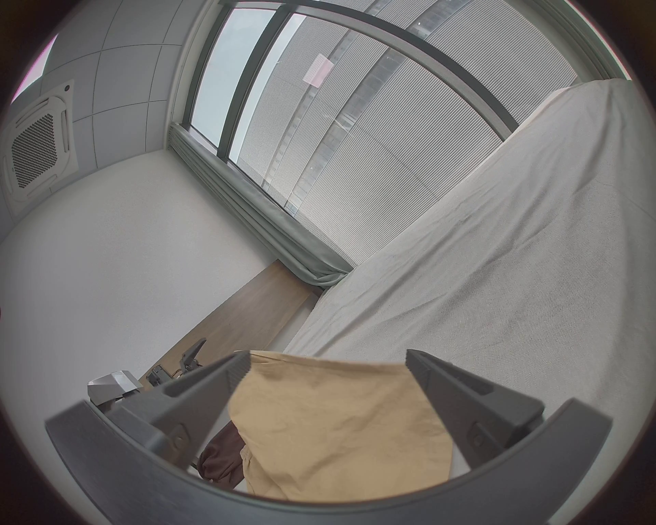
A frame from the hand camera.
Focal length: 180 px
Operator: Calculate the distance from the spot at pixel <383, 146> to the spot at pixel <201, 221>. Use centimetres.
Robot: about 147.0 centimetres
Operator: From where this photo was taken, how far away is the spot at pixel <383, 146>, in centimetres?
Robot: about 89.6 centimetres
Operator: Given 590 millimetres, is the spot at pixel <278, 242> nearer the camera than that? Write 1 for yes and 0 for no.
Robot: 0
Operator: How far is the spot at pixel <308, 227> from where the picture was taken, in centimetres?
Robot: about 140.3 centimetres
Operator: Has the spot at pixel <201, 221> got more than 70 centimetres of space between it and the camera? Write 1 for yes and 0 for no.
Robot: 1
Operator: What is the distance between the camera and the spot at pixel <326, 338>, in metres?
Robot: about 0.633 metres
